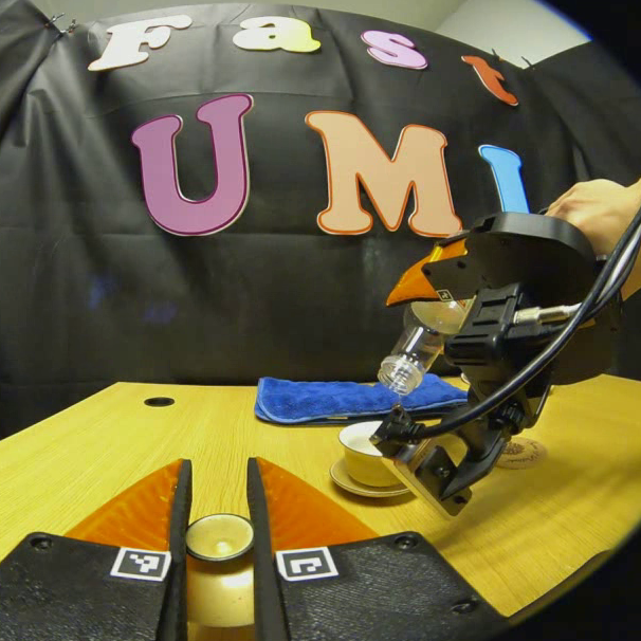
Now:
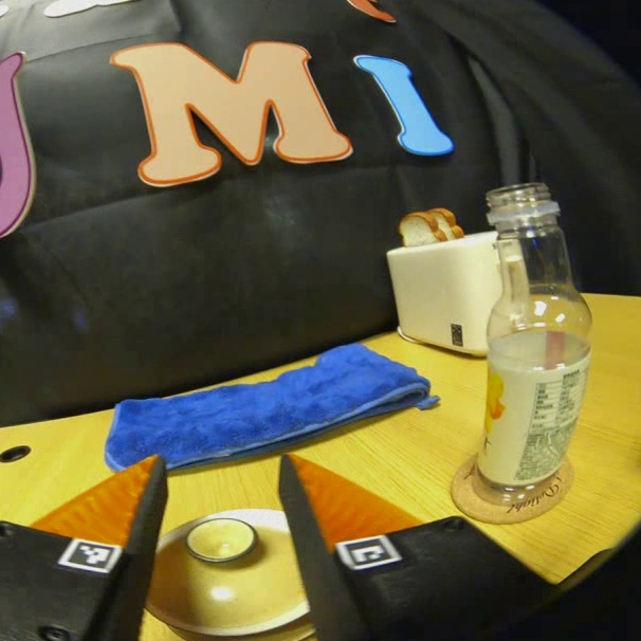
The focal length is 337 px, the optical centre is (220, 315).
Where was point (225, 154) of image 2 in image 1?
[376, 219]
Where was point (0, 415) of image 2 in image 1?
[142, 372]
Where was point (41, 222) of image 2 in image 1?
[231, 233]
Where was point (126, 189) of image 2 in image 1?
[301, 227]
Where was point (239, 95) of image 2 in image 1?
[392, 172]
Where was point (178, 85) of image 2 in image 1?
[352, 154]
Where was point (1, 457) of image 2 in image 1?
[147, 402]
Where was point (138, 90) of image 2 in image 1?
[323, 151]
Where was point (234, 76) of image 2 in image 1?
[391, 155]
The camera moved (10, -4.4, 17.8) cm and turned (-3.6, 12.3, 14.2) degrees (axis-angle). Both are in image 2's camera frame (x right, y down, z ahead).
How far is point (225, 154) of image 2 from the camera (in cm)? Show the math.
Match in image 1: (376, 219)
Lens distortion: too large to triangulate
Depth: about 42.5 cm
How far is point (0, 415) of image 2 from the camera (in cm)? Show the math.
Match in image 1: (142, 372)
Lens distortion: too large to triangulate
Depth: about 47.2 cm
